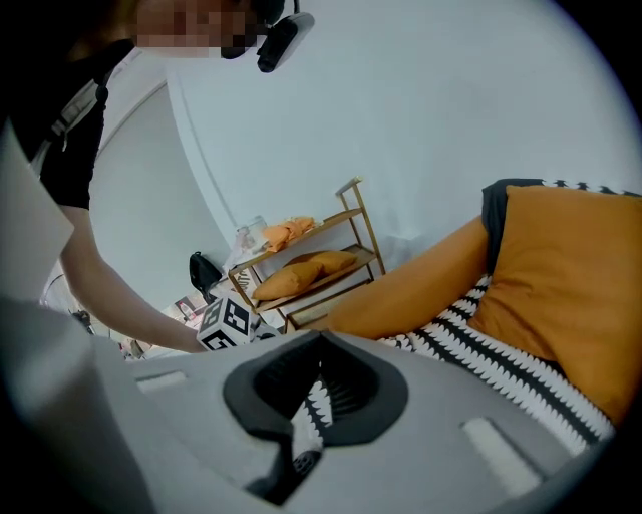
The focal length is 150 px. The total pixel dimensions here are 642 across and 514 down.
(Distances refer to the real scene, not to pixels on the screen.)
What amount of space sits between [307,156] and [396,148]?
511 mm

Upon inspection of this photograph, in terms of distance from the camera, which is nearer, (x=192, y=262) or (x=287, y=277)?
(x=287, y=277)

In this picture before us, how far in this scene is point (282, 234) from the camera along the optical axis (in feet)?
1.937

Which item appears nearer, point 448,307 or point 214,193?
point 448,307

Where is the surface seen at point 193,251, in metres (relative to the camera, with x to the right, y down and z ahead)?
(-1.003, -0.033, 0.977)

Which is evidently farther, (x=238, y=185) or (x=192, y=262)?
(x=192, y=262)

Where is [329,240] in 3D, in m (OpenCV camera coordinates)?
(0.050, -0.098, 0.970)

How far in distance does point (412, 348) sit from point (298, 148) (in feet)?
3.499

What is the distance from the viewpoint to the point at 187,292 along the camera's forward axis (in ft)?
3.433

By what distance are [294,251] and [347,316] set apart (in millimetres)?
706

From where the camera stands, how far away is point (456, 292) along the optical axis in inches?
13.90

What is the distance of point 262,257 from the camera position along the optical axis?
1.989 ft

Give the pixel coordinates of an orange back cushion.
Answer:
[567, 282]

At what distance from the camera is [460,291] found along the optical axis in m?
0.358

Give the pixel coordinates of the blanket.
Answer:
(482, 366)

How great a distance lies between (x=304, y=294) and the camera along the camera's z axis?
26.89 inches

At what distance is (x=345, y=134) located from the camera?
0.817 m

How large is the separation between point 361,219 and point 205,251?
1164 mm

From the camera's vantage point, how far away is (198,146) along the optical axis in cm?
67.2
